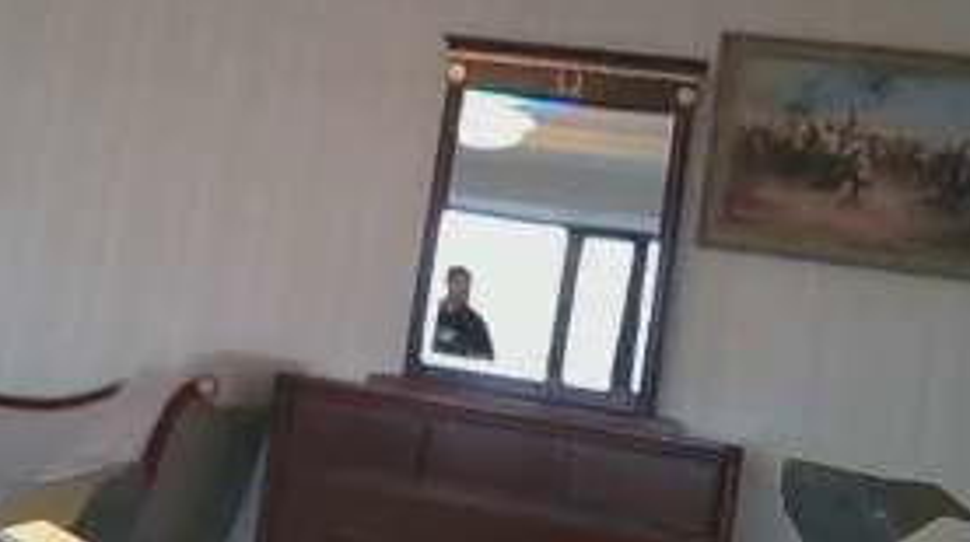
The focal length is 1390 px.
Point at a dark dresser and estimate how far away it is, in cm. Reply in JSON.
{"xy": [488, 508], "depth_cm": 329.8}
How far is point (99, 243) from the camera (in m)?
4.112
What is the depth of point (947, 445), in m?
3.524
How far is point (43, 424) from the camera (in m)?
3.918
